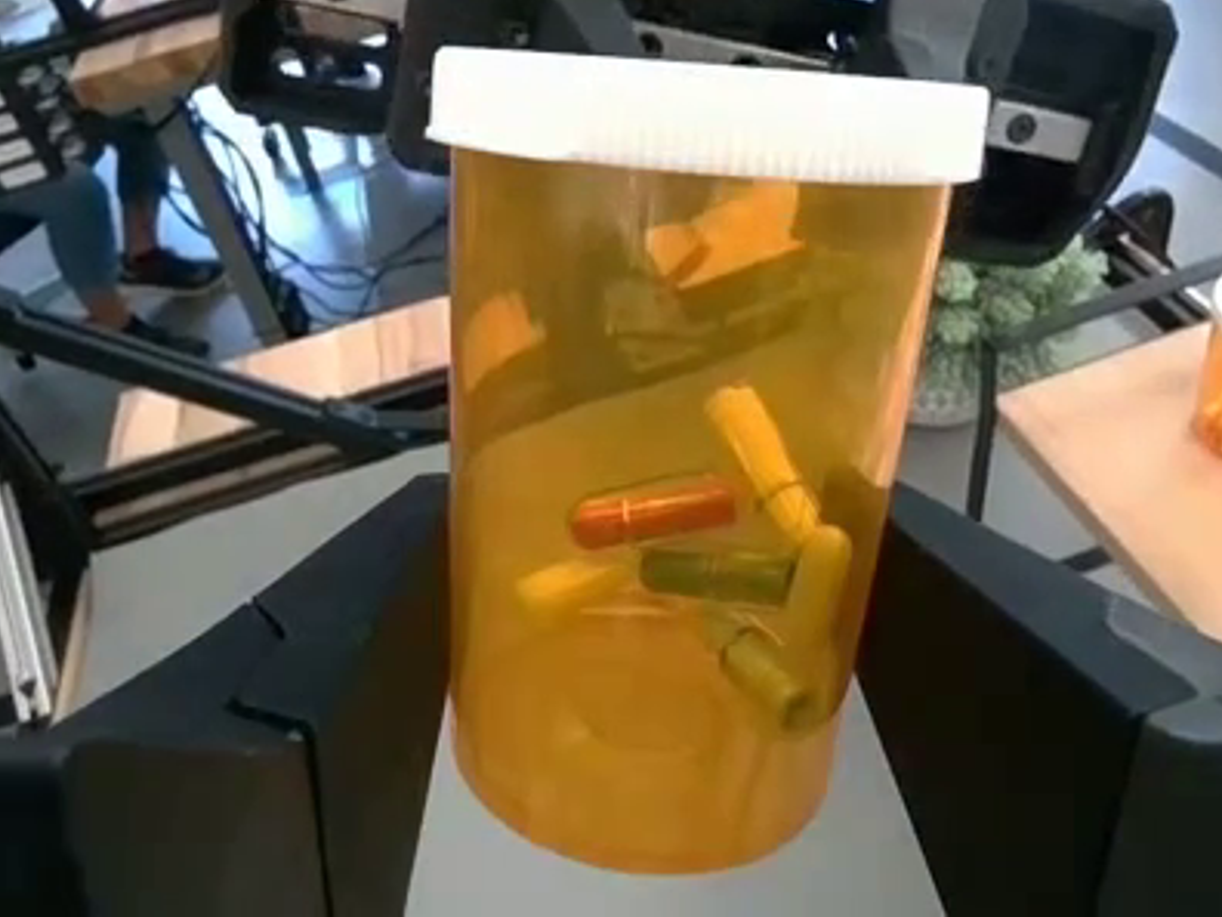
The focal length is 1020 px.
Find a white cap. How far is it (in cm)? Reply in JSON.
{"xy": [822, 128], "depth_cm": 7.1}
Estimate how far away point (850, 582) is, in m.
0.086
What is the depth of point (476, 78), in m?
0.076
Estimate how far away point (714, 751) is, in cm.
8.6
